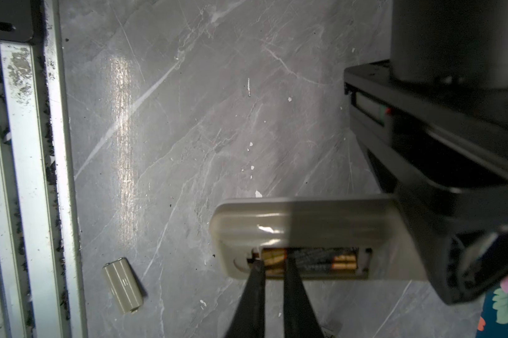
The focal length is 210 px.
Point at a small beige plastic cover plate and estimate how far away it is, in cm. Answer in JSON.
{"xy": [119, 276], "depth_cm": 23.4}
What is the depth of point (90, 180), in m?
0.212
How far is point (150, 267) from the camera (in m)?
0.243
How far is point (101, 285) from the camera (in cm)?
23.1
